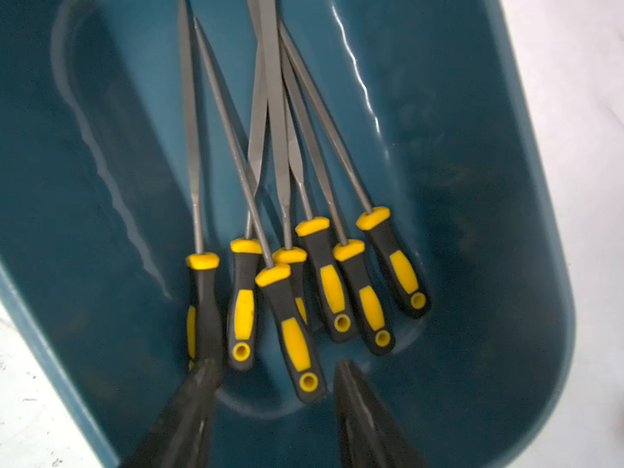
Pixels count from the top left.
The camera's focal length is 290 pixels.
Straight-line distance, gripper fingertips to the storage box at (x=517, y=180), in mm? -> 105 millimeters
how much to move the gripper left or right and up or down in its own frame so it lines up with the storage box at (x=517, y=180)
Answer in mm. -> right: 85 millimeters; up: 53 millimeters
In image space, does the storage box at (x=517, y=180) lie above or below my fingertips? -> above
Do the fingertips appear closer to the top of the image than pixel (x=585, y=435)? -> yes
